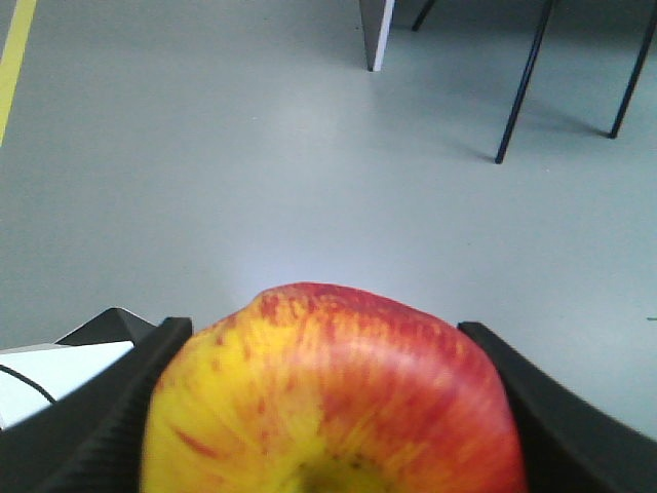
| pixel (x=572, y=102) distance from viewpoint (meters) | 1.49 |
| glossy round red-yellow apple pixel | (x=339, y=371) |
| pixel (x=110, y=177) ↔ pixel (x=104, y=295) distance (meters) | 0.31 |
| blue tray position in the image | Not in this picture. |
